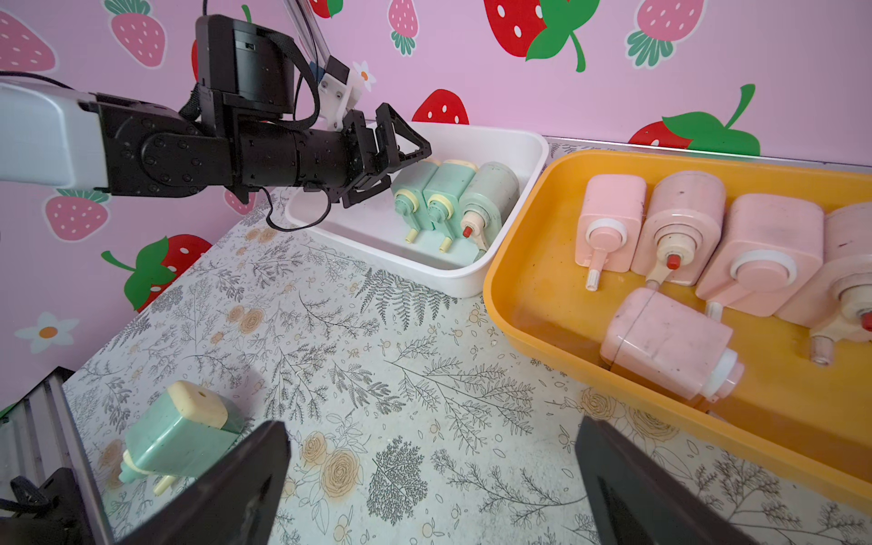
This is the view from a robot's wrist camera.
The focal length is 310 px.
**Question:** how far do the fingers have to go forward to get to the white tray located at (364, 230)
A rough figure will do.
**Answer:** 16 inches.

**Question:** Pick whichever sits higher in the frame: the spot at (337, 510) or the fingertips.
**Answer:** The fingertips.

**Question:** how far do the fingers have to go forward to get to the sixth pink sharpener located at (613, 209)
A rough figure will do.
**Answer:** 9 inches.

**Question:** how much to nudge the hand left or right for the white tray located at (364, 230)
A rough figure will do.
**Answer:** 4 inches left.

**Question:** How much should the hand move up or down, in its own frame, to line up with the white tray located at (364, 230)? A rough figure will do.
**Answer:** 3 inches down.

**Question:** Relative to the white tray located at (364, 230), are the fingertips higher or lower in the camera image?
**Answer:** Lower.

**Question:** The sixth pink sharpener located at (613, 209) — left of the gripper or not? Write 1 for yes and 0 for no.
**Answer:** 0

